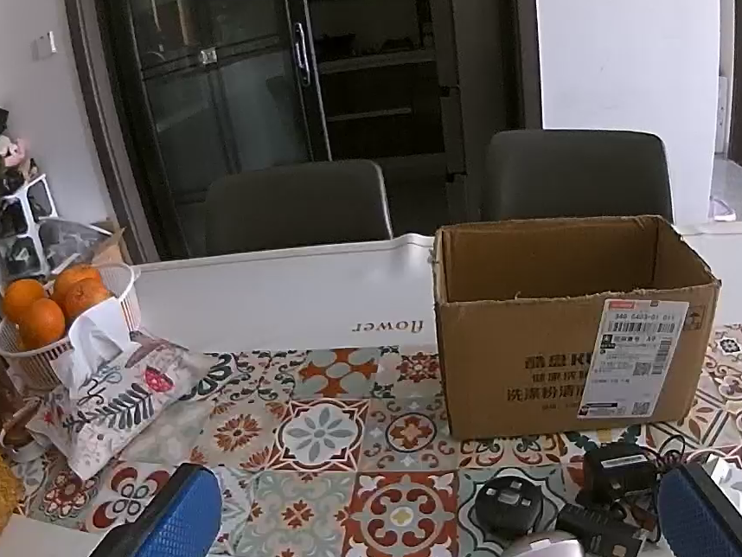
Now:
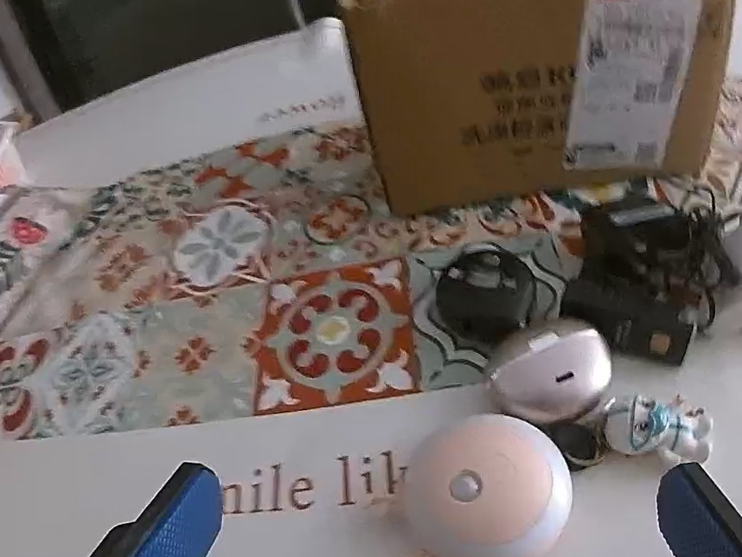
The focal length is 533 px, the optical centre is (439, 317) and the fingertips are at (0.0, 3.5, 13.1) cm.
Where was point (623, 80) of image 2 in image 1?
[625, 362]
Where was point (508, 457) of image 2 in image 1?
out of view
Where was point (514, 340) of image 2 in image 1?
[522, 541]
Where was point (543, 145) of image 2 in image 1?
[564, 403]
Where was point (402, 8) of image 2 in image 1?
[476, 312]
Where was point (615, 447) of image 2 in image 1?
out of view
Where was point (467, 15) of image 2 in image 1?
[519, 319]
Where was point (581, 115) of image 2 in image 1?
[592, 385]
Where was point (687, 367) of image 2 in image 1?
out of view
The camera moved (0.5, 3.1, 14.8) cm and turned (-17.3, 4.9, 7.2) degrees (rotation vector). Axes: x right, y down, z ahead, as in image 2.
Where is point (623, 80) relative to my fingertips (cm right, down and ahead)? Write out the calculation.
Match in image 1: (625, 362)
Lens distortion: too large to triangulate
Depth ≈ 28.4 cm
Right of the camera ≈ 11.0 cm
Down from the camera ≈ -14.2 cm
Offset = (right, down, depth) − fingertips = (11.0, -14.2, 28.4) − (0.0, 3.5, 13.1) = (11.0, -17.7, 15.3) cm
Between the fingers? no
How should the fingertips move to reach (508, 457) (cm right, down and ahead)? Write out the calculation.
Match in image 1: out of view, so can't triangulate
Depth ≈ 20.9 cm
Right of the camera ≈ 2.8 cm
Down from the camera ≈ 5.7 cm
Offset = (right, down, depth) − fingertips = (2.8, 5.7, 20.9) − (0.0, 3.5, 13.1) = (2.8, 2.2, 7.8) cm
Between the fingers? no
